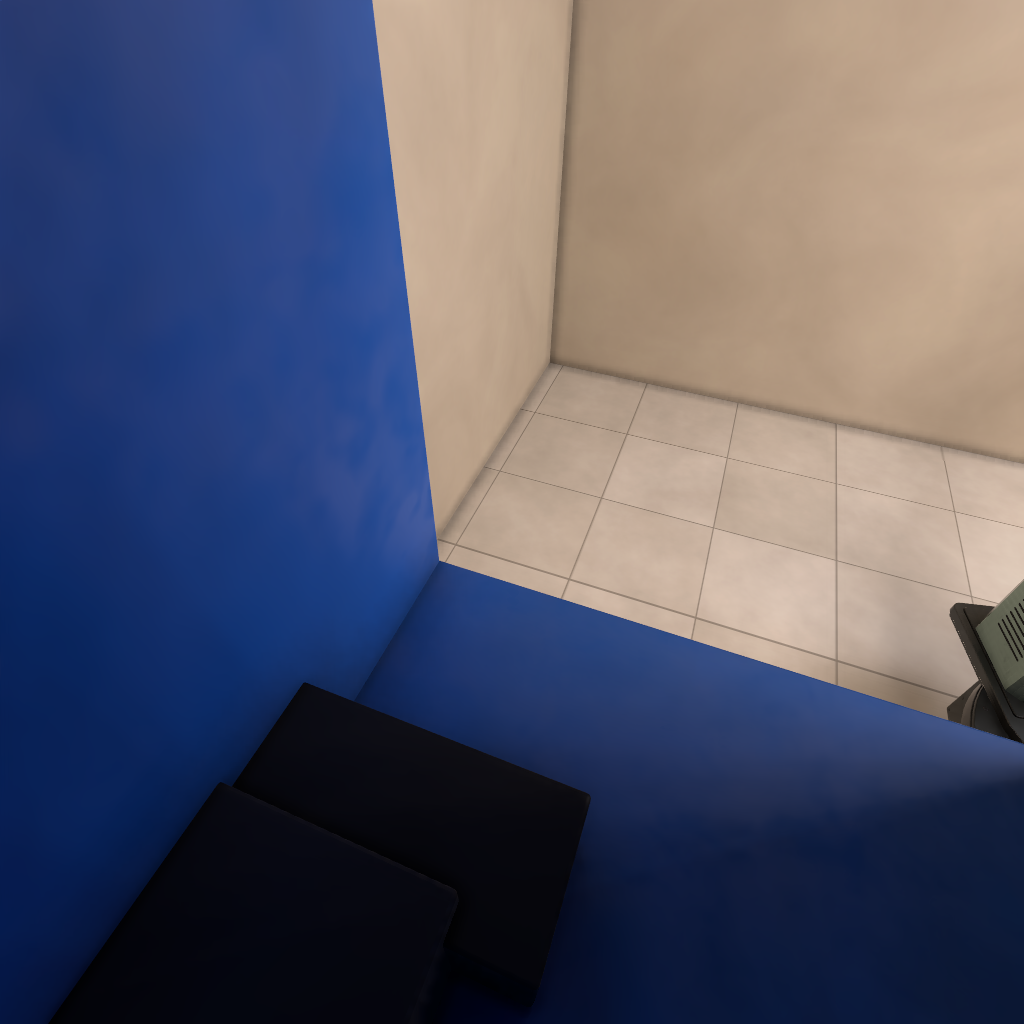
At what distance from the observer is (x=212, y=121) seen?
14.8 cm

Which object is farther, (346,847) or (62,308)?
(346,847)

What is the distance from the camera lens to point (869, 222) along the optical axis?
1.477 metres

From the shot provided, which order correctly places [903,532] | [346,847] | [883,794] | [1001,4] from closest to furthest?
[346,847] < [883,794] < [1001,4] < [903,532]

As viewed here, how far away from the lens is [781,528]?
154.1 cm

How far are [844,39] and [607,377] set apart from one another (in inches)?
39.96

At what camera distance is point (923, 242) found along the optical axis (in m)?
1.465

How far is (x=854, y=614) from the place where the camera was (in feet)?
4.445

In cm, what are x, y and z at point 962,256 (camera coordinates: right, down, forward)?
(111.0, -63.0, 145.5)

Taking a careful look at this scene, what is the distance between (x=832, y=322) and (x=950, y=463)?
55.1 cm

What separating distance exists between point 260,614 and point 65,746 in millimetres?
74

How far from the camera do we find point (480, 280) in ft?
4.328

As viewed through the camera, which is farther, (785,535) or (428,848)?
(785,535)

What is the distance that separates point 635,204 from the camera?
5.394 feet

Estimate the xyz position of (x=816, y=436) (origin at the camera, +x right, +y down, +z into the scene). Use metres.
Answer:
(0.935, -0.232, 1.813)

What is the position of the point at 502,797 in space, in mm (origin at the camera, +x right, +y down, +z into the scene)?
(-4, 112, 232)

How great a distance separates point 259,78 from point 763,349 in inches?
73.44

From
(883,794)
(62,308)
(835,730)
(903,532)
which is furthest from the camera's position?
(903,532)

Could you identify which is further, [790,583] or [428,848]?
[790,583]

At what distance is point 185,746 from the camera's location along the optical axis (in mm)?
201

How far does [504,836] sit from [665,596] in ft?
4.000

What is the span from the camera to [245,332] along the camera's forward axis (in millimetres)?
177

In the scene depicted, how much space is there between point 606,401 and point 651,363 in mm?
201
